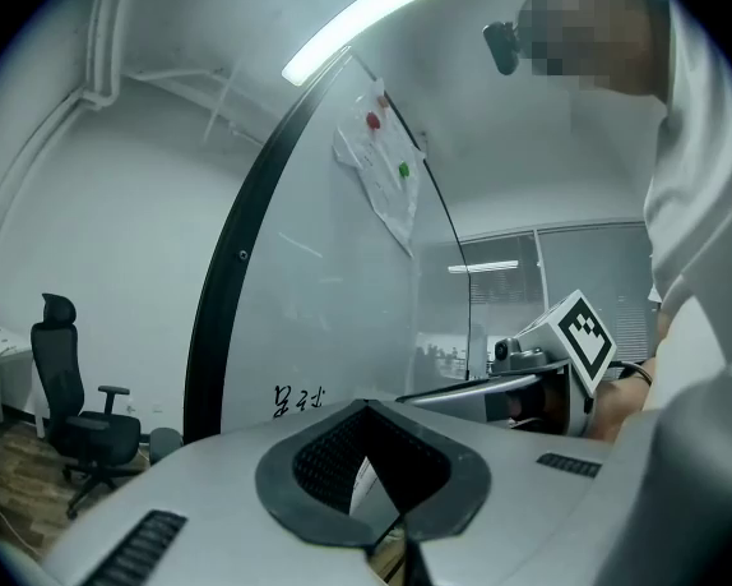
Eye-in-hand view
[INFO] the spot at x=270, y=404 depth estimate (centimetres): 11.0
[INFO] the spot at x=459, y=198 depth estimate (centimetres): 200.9
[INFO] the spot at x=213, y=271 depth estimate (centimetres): 9.1
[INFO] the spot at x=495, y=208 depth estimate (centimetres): 172.6
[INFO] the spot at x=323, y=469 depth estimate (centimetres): 5.8
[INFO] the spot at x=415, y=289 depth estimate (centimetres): 32.7
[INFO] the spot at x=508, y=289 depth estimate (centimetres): 150.9
